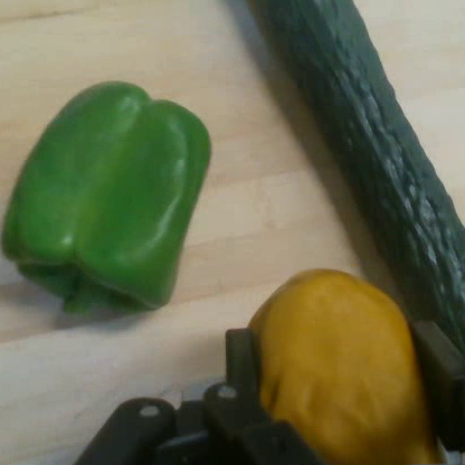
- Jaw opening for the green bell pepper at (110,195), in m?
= 0.062
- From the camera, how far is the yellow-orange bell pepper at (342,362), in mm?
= 166
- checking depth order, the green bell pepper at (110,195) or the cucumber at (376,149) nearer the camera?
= green bell pepper
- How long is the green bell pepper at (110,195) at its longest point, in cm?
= 8.9
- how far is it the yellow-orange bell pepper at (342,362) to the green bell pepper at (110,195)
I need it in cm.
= 11.0
